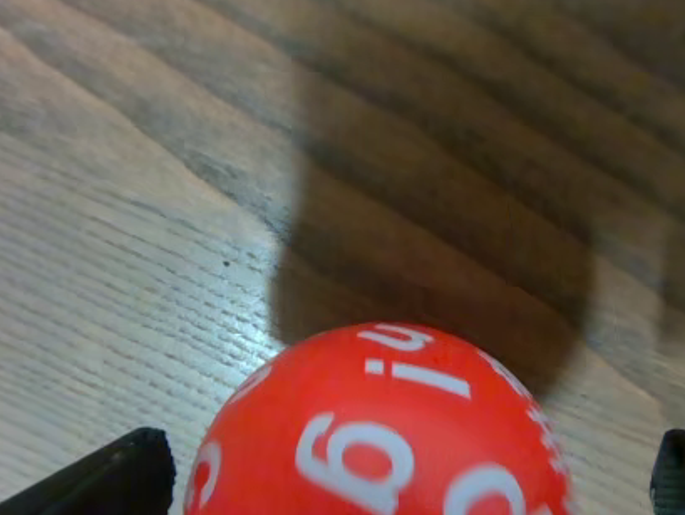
In camera coordinates, the spot at pixel (330, 353) has a depth of 3in.
The spot at pixel (17, 393) sits deeper in the scene than the spot at pixel (208, 215), by 1in.
Of the spot at pixel (307, 123) and the spot at pixel (327, 480), the one farther from the camera is the spot at pixel (307, 123).
The distance from the camera to the spot at pixel (397, 178) is 4in.
Going straight from the spot at pixel (287, 235) to the spot at pixel (17, 393) covers 3in.
